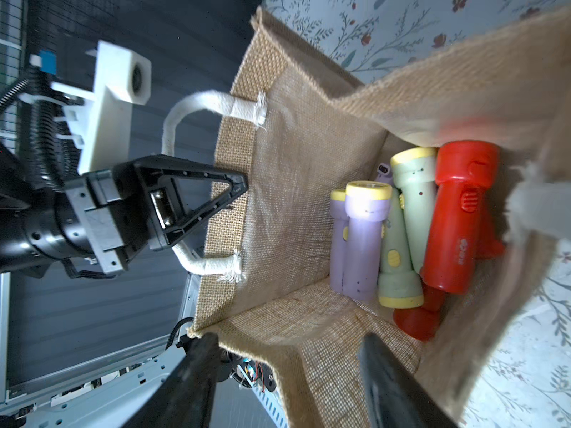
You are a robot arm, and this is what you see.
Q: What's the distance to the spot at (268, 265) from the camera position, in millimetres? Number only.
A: 240
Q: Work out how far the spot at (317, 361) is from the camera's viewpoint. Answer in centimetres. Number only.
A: 19
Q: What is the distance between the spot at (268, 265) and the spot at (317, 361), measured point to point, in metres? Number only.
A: 0.09
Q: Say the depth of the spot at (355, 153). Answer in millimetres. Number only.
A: 295
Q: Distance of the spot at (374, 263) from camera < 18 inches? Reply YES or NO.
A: YES
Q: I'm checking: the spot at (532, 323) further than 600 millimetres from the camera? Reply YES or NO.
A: NO
